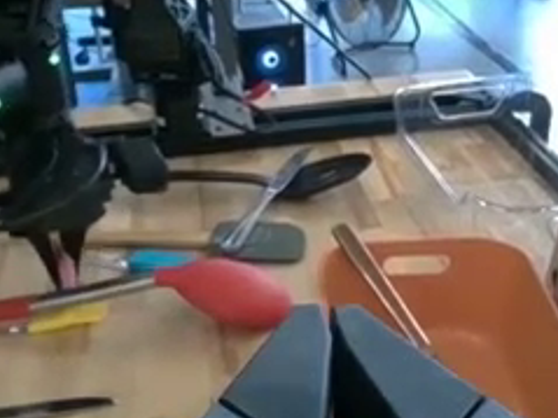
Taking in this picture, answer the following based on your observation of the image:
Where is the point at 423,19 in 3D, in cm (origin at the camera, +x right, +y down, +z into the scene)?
(76.7, -100.1, 405.5)

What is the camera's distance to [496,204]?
2.426 ft

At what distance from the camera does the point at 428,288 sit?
1.816 ft

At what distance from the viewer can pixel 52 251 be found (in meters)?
0.61

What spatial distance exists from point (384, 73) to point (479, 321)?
2.93 meters

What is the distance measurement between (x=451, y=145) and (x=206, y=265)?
14.94 inches

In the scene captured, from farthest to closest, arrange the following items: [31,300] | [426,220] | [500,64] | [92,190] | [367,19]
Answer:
[367,19] > [500,64] > [426,220] > [31,300] > [92,190]

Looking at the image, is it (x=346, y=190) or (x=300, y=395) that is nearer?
(x=300, y=395)

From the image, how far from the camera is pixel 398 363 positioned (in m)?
0.09

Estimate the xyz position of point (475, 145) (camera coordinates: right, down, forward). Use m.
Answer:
(0.219, -0.070, 0.856)

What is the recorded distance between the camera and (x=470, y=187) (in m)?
0.77

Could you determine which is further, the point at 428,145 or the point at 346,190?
the point at 428,145

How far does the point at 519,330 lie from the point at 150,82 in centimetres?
50.5

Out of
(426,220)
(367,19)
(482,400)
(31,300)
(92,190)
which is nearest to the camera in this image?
(482,400)

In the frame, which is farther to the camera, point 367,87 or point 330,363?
point 367,87

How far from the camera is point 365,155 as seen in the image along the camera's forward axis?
77.5 cm

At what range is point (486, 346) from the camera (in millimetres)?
545

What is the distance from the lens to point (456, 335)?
0.56 meters

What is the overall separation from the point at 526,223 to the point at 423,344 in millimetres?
252

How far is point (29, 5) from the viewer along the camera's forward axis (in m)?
0.51

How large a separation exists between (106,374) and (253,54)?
7.007 feet

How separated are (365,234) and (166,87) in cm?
29.5

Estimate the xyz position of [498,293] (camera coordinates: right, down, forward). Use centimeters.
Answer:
(15.5, 5.9, 53.8)
